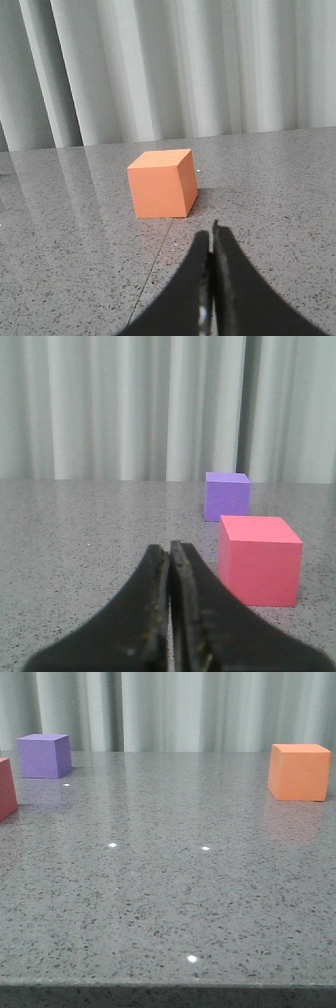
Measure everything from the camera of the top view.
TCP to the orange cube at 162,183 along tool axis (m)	0.245
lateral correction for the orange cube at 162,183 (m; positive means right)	-0.054
